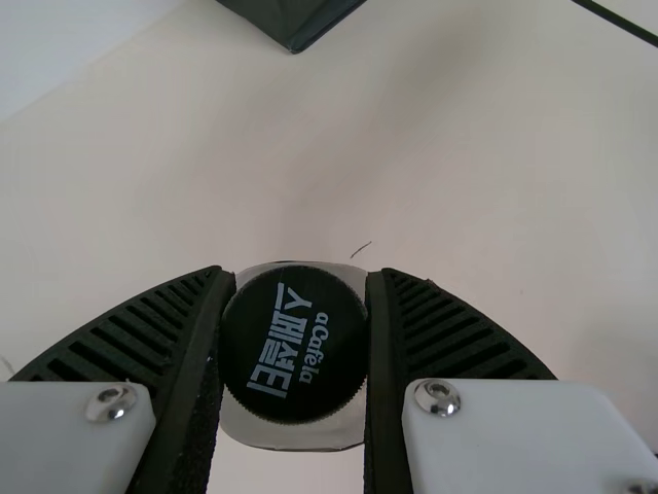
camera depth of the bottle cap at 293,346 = 0.097 m
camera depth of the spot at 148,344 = 0.088 m
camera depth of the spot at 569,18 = 0.441 m
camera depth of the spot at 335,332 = 0.099 m
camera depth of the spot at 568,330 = 0.314 m
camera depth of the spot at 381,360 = 0.085 m
